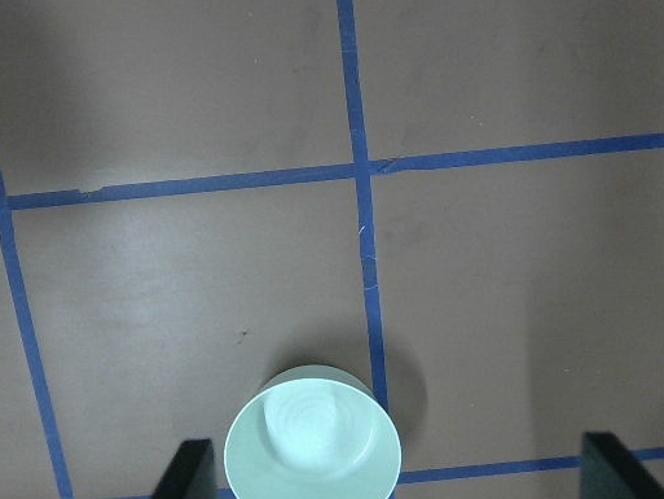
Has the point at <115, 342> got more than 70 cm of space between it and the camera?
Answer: No
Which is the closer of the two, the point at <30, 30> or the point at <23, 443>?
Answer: The point at <30, 30> is nearer.
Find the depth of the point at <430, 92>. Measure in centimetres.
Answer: 38.8 cm.
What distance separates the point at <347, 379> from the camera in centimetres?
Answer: 42.1 cm or so.
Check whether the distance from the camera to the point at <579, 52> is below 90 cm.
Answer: Yes
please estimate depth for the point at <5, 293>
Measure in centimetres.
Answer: Its depth is about 42.9 cm.
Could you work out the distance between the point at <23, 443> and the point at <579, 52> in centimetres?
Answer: About 48.1 cm apart.
